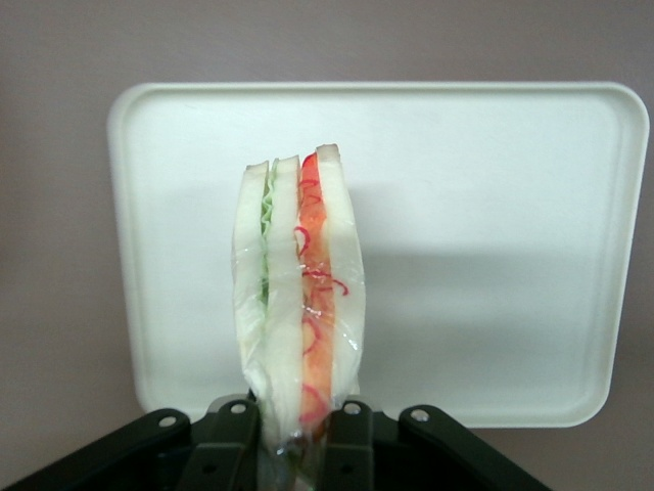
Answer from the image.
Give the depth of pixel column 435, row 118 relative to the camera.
About 28.6 centimetres
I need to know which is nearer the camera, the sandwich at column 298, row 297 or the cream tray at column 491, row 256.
The sandwich
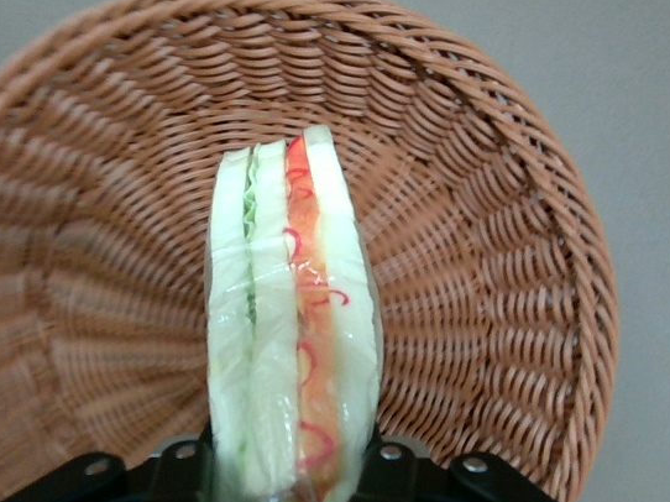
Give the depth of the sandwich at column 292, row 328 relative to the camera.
About 13.9 centimetres
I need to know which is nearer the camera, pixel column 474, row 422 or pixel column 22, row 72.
Pixel column 22, row 72
